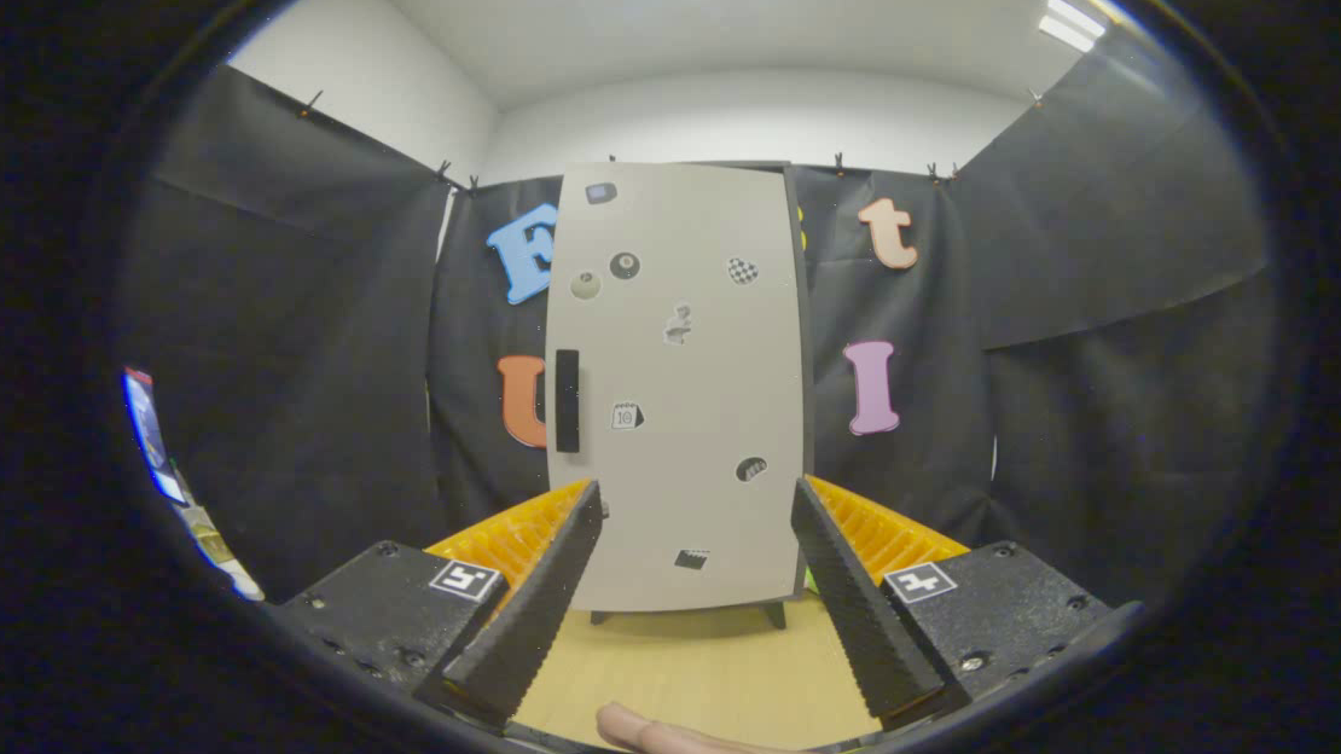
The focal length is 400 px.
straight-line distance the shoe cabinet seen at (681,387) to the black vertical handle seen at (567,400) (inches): 6.0
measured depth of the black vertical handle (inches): 19.0
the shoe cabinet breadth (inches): 14.1
